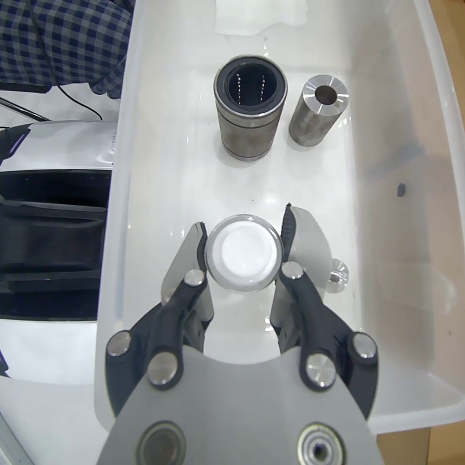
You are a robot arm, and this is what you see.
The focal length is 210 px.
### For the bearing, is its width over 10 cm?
no

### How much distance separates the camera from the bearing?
14.3 cm

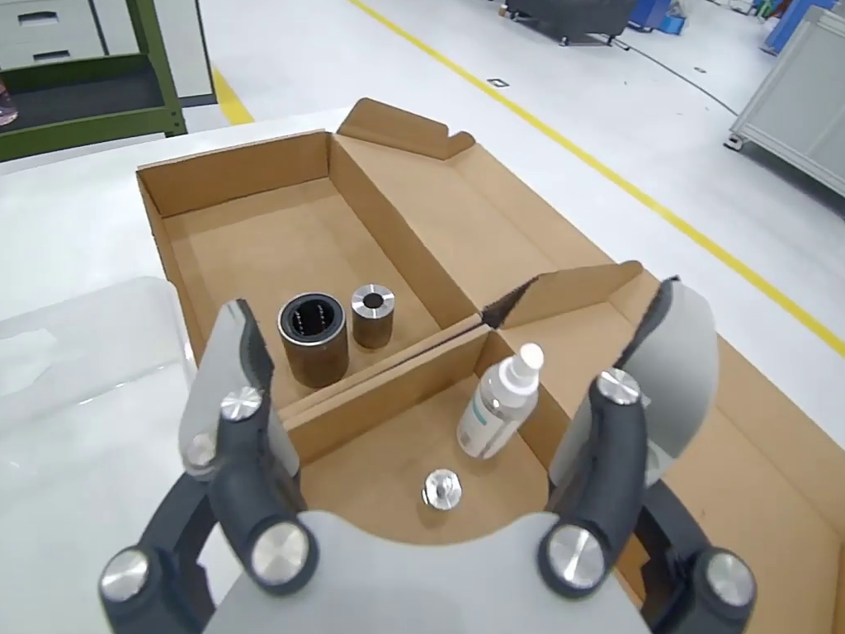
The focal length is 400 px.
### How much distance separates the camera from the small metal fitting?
28.8 cm

